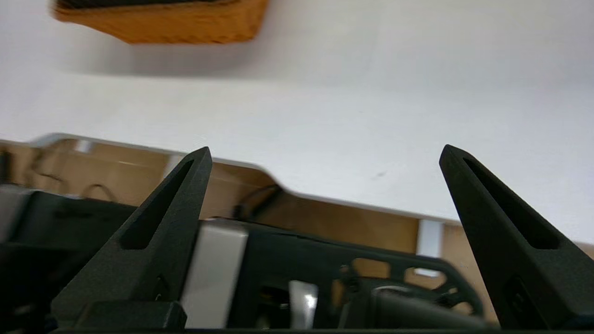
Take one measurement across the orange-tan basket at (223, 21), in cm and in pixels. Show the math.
Actual size ≈ 28.2 cm
Edges: (63, 21), (261, 21)
Apparent size = 261 - 63 = 198 px
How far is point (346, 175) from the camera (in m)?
0.328
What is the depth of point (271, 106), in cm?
38.0
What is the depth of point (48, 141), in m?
0.447
